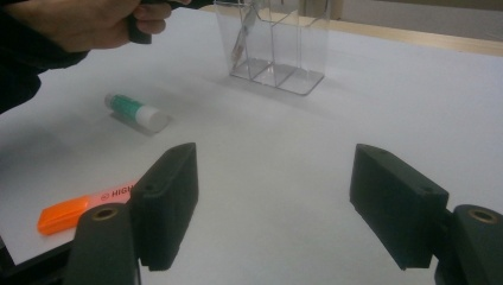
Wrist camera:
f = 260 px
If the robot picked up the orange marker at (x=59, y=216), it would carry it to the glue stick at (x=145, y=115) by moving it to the right in the frame.
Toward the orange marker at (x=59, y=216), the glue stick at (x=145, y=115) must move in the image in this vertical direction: down.
